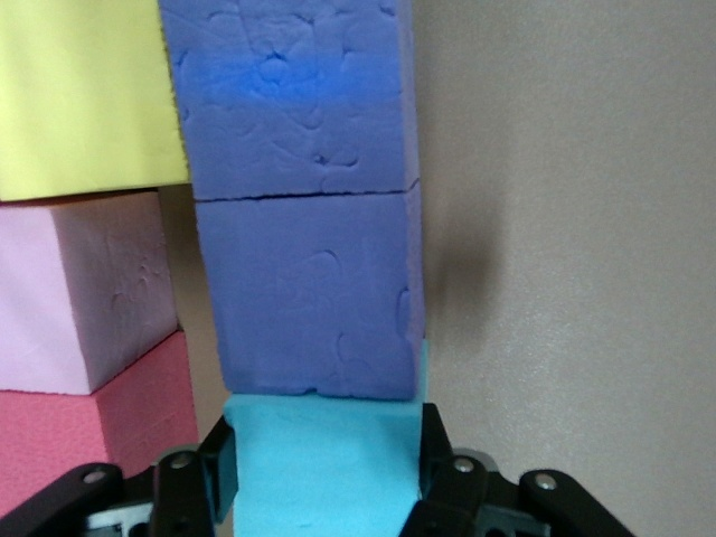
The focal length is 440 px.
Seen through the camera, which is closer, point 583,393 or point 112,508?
point 112,508

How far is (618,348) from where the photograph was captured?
16.2cm

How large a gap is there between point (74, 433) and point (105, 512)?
57mm

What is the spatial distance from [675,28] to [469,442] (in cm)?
16.5

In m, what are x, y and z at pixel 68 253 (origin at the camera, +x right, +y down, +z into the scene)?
(-0.090, -0.006, 0.131)

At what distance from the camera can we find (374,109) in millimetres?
104

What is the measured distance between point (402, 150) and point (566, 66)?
80 millimetres

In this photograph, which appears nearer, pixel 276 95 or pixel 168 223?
pixel 276 95

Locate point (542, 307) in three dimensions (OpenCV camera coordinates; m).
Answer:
(0.068, 0.013, 0.164)

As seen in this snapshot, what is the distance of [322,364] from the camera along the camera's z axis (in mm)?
124

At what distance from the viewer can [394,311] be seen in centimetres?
11.6

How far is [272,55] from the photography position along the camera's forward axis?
0.10m

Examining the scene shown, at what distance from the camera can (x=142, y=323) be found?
167 mm

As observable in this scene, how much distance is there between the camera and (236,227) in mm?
117

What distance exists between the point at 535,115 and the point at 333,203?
8.5 cm

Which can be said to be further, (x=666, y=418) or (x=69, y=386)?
(x=666, y=418)

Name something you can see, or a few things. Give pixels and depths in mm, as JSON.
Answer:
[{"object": "yellow block", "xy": [84, 96], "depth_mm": 115}, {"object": "pink block", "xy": [84, 291], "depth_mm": 138}, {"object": "light blue block", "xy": [324, 470], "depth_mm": 135}, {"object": "red block", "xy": [63, 442], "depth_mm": 146}]

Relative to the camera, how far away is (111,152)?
118 mm
